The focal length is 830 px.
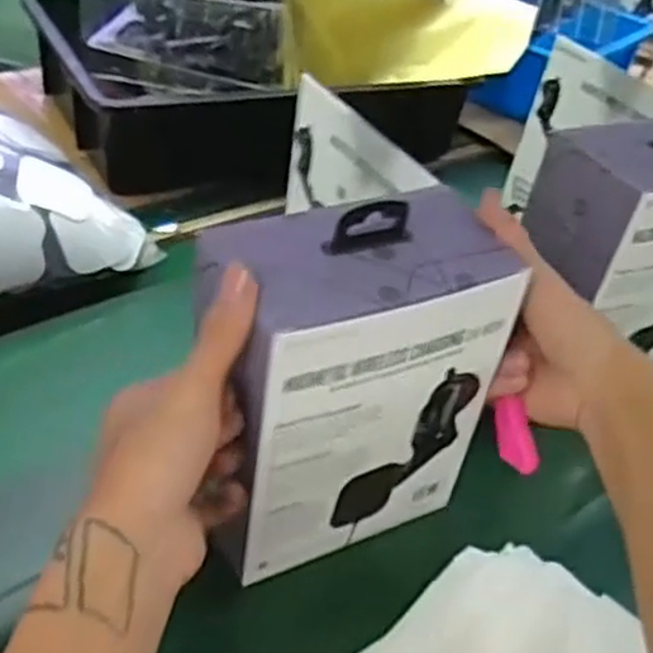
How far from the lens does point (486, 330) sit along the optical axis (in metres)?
0.437

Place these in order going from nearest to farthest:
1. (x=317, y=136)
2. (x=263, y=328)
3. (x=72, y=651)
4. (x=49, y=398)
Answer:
(x=72, y=651) < (x=263, y=328) < (x=317, y=136) < (x=49, y=398)

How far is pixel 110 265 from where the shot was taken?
0.655 meters

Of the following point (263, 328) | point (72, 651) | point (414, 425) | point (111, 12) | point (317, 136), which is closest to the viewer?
point (72, 651)

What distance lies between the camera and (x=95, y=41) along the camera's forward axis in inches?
31.65

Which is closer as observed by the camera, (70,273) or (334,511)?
(334,511)

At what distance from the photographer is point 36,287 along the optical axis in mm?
622

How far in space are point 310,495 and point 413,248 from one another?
146 mm

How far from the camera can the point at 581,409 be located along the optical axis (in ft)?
1.529

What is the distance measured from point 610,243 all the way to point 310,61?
52.3 centimetres

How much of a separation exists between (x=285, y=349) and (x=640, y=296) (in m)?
0.321

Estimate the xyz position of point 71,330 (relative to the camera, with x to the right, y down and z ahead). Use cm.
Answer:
(-20.0, 0.4, 65.1)

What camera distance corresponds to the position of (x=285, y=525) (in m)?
0.460

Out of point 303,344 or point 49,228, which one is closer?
point 303,344

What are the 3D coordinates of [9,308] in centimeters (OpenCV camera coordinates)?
(-23.6, -1.3, 61.8)

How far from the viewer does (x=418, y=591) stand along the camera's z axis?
48.4cm

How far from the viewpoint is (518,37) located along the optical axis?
87.5 cm

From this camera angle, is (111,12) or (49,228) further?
(111,12)

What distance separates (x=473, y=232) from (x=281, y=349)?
13.9 cm

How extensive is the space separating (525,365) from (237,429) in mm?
182

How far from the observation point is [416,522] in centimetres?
53.7

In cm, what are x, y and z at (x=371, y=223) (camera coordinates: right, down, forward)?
(2.2, -5.0, 40.9)

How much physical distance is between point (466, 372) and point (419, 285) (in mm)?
79
